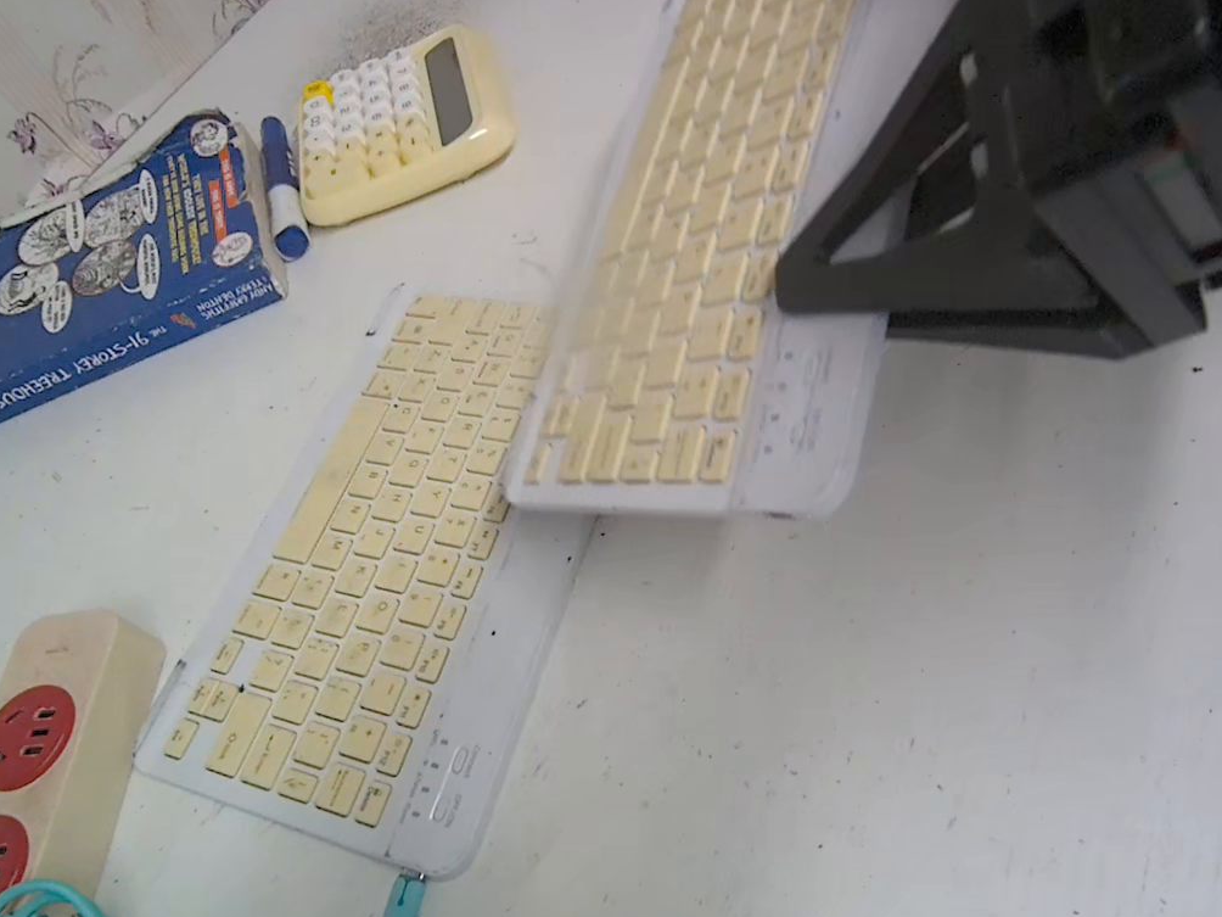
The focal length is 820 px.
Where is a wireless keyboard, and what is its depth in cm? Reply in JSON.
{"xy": [341, 710], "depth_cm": 31.0}
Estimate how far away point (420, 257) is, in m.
0.44
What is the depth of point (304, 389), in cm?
40.6
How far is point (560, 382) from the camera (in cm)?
28.6
